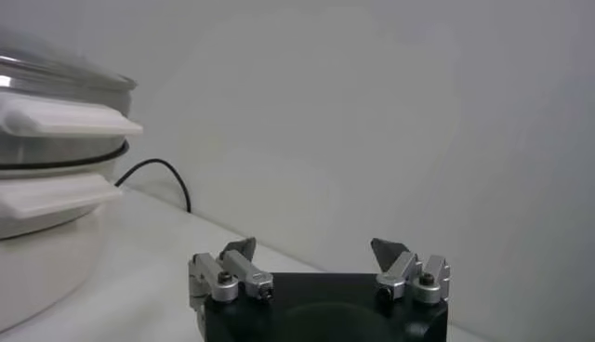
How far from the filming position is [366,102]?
462 mm

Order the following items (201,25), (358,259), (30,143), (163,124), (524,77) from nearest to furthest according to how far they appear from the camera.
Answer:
(30,143), (524,77), (358,259), (201,25), (163,124)

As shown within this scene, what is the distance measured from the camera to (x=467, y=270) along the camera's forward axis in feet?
1.42

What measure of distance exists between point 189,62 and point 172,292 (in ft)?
1.31

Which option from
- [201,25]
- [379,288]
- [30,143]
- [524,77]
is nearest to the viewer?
[379,288]

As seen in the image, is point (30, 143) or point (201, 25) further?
point (201, 25)

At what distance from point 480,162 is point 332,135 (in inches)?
8.36

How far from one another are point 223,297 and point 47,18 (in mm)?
810

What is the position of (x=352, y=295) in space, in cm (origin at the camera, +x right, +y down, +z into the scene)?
(2.5, 6.0, 14.8)

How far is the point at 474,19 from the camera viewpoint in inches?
15.80

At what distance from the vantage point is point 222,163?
1.800ft

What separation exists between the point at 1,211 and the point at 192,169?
383 mm

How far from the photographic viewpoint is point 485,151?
0.41 m

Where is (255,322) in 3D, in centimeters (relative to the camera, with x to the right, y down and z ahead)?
(-1.9, 6.2, 12.4)

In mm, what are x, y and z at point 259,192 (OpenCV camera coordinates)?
(-71, 36, 529)

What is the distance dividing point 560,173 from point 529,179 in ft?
0.11

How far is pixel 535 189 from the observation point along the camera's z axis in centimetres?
39.4

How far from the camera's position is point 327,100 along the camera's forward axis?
1.581ft

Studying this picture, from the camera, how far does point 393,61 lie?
444mm

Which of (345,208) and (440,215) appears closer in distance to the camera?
(440,215)

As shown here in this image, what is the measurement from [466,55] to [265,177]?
350mm

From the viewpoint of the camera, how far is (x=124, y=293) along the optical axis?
1.083 feet

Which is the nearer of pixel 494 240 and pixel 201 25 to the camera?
pixel 494 240
